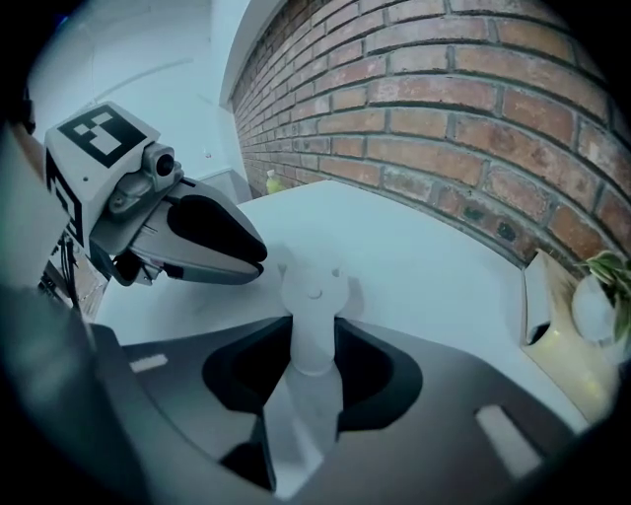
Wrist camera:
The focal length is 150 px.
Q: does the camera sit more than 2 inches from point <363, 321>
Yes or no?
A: yes
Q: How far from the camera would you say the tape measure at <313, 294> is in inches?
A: Close to 4.5 inches.
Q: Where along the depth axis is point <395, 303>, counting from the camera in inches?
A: The depth is 4.7 inches.
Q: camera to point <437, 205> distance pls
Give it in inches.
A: Maybe 8.5 inches.
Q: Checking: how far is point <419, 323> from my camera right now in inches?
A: 4.0 inches from the camera.
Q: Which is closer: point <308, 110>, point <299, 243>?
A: That would be point <299, 243>.
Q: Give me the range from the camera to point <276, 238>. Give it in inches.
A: Point <276, 238> sits about 8.2 inches away.
